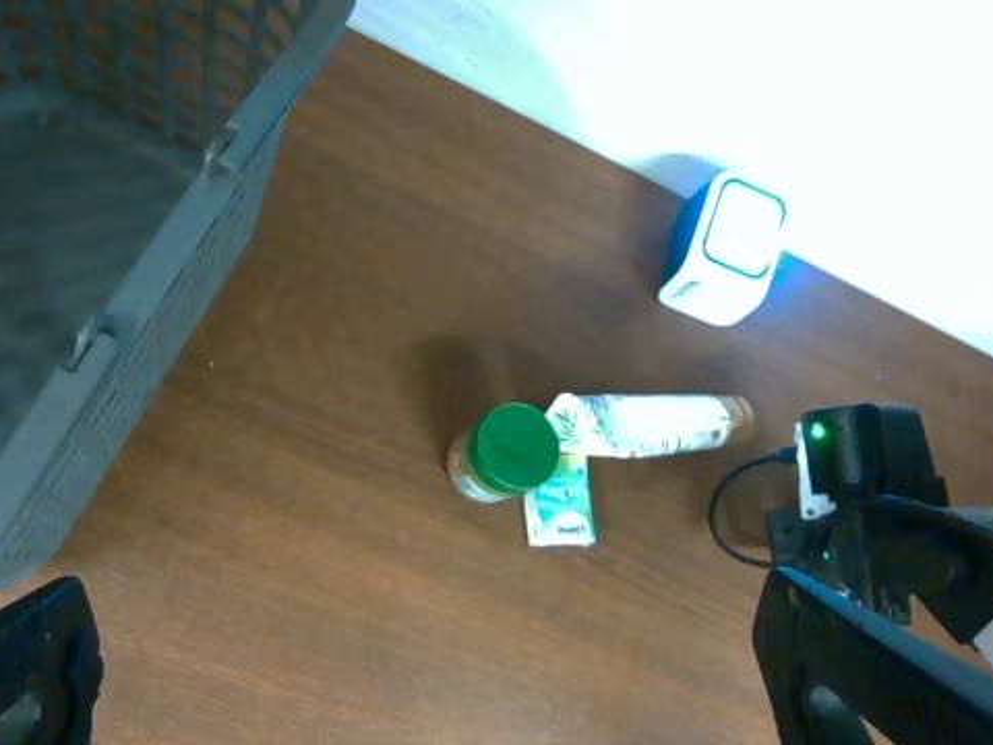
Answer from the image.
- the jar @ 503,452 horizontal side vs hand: right
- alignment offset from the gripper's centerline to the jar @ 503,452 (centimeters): 5.3 to the right, 20.0 down
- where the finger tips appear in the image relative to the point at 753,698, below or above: above
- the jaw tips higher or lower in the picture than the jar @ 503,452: lower
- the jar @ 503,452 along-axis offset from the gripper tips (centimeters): 35.4
